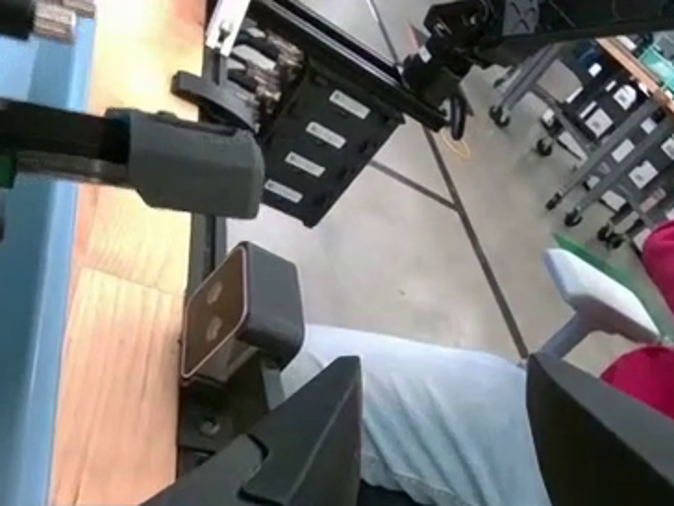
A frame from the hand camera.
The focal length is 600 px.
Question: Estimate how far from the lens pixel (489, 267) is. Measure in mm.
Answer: Roughly 2604 mm.

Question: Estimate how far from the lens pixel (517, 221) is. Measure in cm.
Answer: Roughly 327 cm.

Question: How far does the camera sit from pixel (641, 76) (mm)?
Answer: Roughly 3479 mm.

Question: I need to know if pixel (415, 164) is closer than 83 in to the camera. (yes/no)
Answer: No.

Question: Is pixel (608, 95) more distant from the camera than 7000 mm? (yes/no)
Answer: No.

